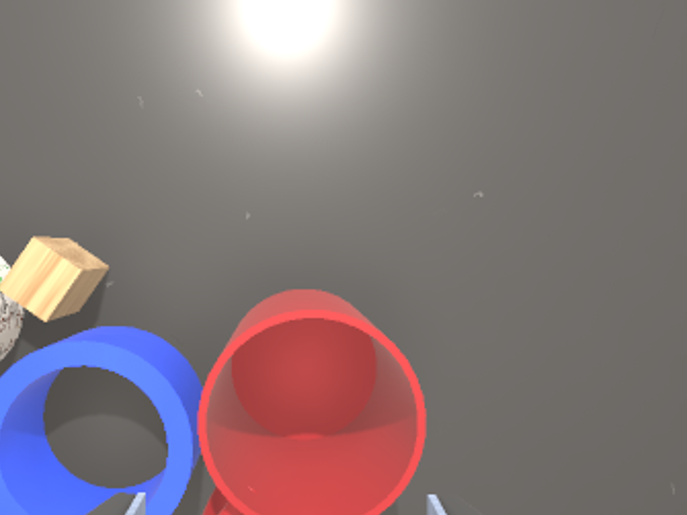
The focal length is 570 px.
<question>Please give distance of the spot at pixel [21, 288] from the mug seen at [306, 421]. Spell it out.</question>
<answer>Six inches.</answer>
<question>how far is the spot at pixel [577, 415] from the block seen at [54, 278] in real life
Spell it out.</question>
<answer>Eleven inches.</answer>
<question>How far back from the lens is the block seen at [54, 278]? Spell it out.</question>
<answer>Ten inches.</answer>
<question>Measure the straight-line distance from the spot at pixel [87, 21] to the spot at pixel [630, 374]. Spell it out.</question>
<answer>Fourteen inches.</answer>
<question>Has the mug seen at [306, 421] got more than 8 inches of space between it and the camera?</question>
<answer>Yes.</answer>
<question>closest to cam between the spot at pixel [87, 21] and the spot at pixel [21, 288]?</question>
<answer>The spot at pixel [21, 288].</answer>
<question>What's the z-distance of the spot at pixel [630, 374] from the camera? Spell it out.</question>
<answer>Thirteen inches.</answer>
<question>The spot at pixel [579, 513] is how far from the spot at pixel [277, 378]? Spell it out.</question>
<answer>Seven inches.</answer>
